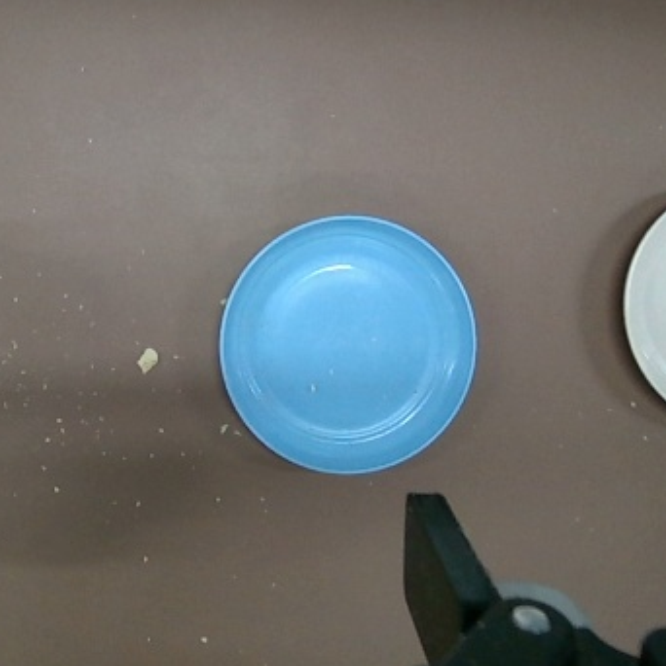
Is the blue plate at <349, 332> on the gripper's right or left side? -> right
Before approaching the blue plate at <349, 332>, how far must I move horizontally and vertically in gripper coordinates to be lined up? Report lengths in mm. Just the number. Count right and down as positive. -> 102, 60
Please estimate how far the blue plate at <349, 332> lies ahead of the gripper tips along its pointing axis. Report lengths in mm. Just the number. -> 427
